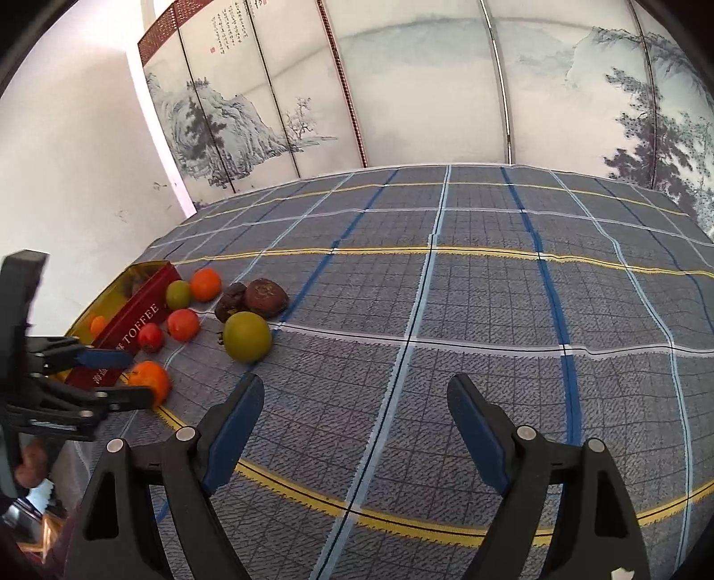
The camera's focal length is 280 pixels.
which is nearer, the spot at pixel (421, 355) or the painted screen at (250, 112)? the spot at pixel (421, 355)
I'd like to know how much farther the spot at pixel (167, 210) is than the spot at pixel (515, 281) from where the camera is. ~1374 mm
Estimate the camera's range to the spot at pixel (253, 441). ~142 mm
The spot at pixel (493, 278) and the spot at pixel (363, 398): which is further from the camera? the spot at pixel (493, 278)
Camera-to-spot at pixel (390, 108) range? ~714 mm
